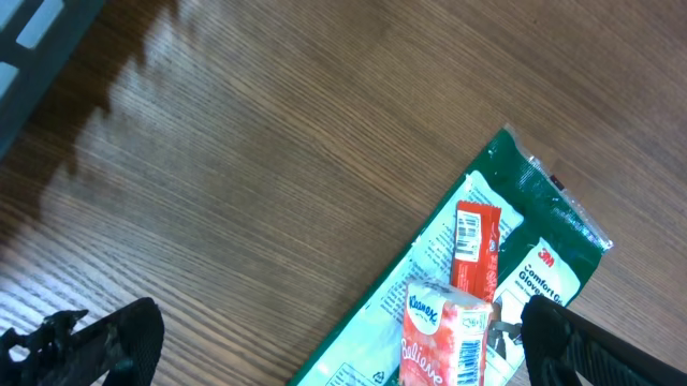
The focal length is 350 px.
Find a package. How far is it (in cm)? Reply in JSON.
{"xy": [447, 315], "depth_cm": 18.8}
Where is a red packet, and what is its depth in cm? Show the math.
Location: (478, 216)
Edge pixels: (455, 249), (497, 253)
Size in pixels = √((497 − 455)² + (253 − 249)²) = 42 px
Real size ≈ 2.8 cm
Depth = focal length × real size / size in pixels = 350 × 2.8 / 42 = 23.3 cm
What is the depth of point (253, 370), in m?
0.23
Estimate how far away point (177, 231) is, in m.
0.21
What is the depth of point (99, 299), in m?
0.21
